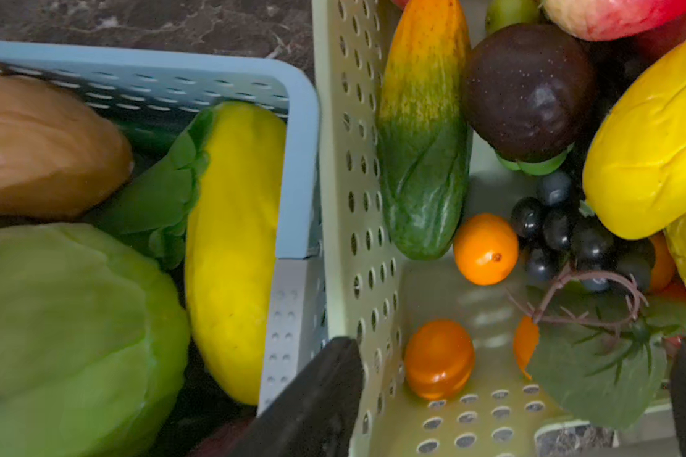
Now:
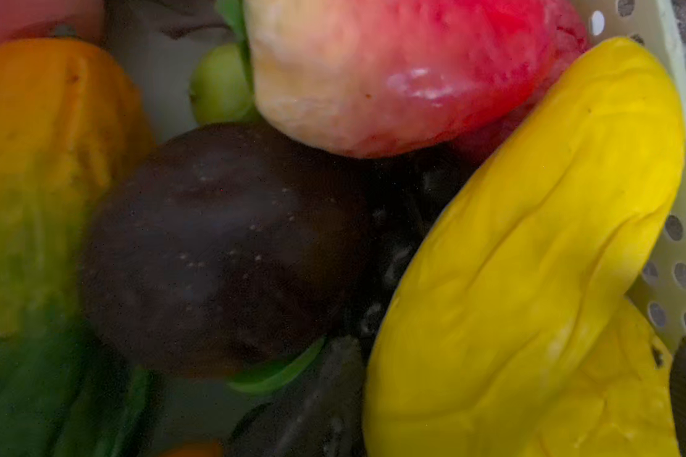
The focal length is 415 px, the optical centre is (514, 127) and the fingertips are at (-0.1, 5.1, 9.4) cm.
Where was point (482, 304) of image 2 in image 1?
[671, 114]
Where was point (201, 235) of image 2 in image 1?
[526, 63]
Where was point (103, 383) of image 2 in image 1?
[463, 155]
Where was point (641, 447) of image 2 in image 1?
out of view
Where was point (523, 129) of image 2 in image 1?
out of view
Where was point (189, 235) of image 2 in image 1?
[521, 62]
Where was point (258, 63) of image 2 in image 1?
out of view
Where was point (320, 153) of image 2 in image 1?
[572, 34]
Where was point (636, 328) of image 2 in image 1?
out of view
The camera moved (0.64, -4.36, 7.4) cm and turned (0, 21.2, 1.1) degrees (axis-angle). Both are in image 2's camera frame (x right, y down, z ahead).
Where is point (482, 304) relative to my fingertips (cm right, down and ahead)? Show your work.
Same point in image 1: (671, 114)
Lens distortion: small
Corrected for the turn = (671, 114) rotated by (0, -21.2, -1.1) degrees = (510, 113)
Disparity in y = 113 - 304 = -191 px
Pixels from centre = 113 - 127 = -14 px
Depth = (focal length × move down - pixels from centre × move ahead) / disparity = (415 × (-4.36) - (-14) × 7.4) / (-191) = (-1809.4 - (-103.6)) / (-191) = -1705.8 / (-191) = 8.9 cm
Right of the camera ≈ -0.7 cm
Down from the camera ≈ 3.6 cm
Offset = (right, down, depth) - fingertips = (-0.7, 3.6, 8.9) - (-0.1, 5.1, 9.4) = (-0.6, -1.5, -0.5) cm
Between the fingers? maybe
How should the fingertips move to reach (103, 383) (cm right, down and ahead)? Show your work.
Same point in image 1: (463, 155)
Lens distortion: small
Corrected for the turn = (463, 155) rotated by (0, -21.2, -1.1) degrees = (292, 161)
Disparity in y = 161 - 383 = -222 px
Pixels from centre = 161 - 127 = 34 px
Depth = (focal length × move down - pixels from centre × move ahead) / disparity = (415 × (-4.36) - 34 × 7.4) / (-222) = (-1809.4 - 251.6) / (-222) = -2061 / (-222) = 9.3 cm
Right of the camera ≈ -9.2 cm
Down from the camera ≈ 5.4 cm
Offset = (right, down, depth) - fingertips = (-9.2, 5.4, 9.3) - (-0.1, 5.1, 9.4) = (-9.1, 0.3, -0.1) cm
Between the fingers? no
